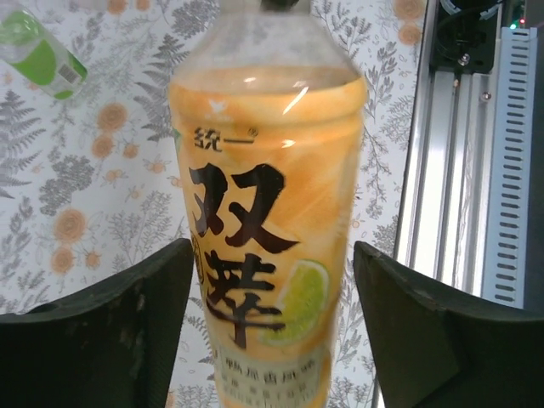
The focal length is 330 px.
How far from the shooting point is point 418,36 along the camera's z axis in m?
0.416

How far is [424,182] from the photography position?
1.228 feet

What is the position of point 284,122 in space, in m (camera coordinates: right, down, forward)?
(0.004, -0.021, 0.084)

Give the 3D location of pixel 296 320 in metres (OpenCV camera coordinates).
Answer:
(0.010, 0.041, 0.118)

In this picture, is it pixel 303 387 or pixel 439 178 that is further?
pixel 439 178

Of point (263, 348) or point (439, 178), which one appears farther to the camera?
point (439, 178)

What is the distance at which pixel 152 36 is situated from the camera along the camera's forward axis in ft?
1.489

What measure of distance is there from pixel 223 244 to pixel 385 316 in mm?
56

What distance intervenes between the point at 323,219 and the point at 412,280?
0.101 ft

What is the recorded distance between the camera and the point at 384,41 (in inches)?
16.48

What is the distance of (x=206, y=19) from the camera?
0.451 meters

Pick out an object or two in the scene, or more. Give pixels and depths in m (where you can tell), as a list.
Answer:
- green band (41, 49)
- amber bottle (269, 170): 0.088 m

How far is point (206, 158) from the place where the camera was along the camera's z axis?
0.306 ft

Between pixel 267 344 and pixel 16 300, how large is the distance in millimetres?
402

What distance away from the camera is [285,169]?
88 millimetres

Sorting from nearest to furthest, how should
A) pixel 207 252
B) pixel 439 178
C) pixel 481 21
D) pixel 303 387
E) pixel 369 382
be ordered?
pixel 207 252
pixel 303 387
pixel 369 382
pixel 439 178
pixel 481 21

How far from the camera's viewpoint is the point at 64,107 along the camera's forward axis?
442mm

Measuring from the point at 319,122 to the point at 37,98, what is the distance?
19.86 inches
